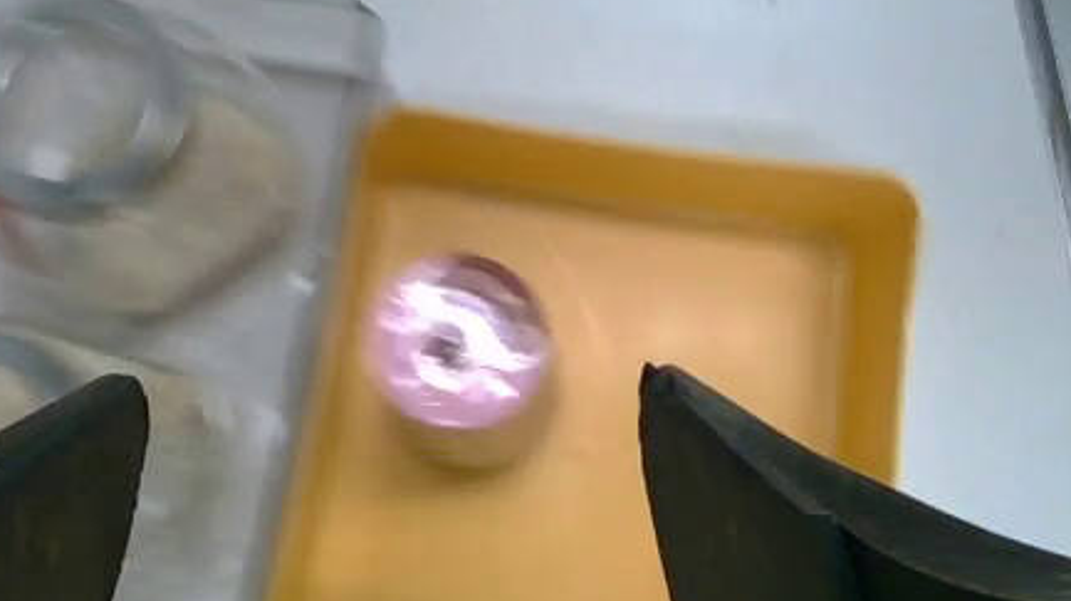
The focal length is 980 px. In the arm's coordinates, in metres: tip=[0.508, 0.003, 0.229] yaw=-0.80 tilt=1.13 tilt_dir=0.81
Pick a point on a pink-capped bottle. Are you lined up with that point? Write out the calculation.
Pink-capped bottle: pixel (463, 352)
Where the gripper would land, going straight down: (440, 442)
Gap right in the picture ≈ 0.006 m
Gap up in the picture ≈ 0.023 m
Picture right, in the arm's axes = (cos(yaw), sin(yaw)) = (cos(-0.80), sin(-0.80)) = (0.697, -0.717)
Picture up, in the arm's axes = (-sin(yaw), cos(yaw)) = (0.717, 0.697)
Move = gap right × picture right + gap up × picture up = 0.006 × (0.697, -0.717) + 0.023 × (0.717, 0.697) = (0.021, 0.012) m
Target = tip + move = (0.508, 0.003) + (0.021, 0.012) = (0.529, 0.015) m
Length of the move = √(0.021² + 0.012²) = 0.024 m
Lined up (within 0.02 m)? 0.024 ≥ 0.02, so no
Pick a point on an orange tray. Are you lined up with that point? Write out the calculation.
Orange tray: pixel (619, 579)
Where the gripper would land, going straight down: (440, 442)
Gap right in the picture ≈ 0.054 m
Gap up in the picture ≈ -0.040 m
Picture right, in the arm's axes = (cos(yaw), sin(yaw)) = (cos(-0.80), sin(-0.80)) = (0.697, -0.717)
Picture up, in the arm's axes = (-sin(yaw), cos(yaw)) = (0.717, 0.697)
Move = gap right × picture right + gap up × picture up = 0.054 × (0.697, -0.717) + (-0.040) × (0.717, 0.697) = (0.009, -0.067) m
Target = tip + move = (0.508, 0.003) + (0.009, -0.067) = (0.517, -0.064) m
Length of the move = √(0.009² + (-0.067)²) = 0.068 m
Lined up (within 0.02 m)? 0.068 ≥ 0.02, so no
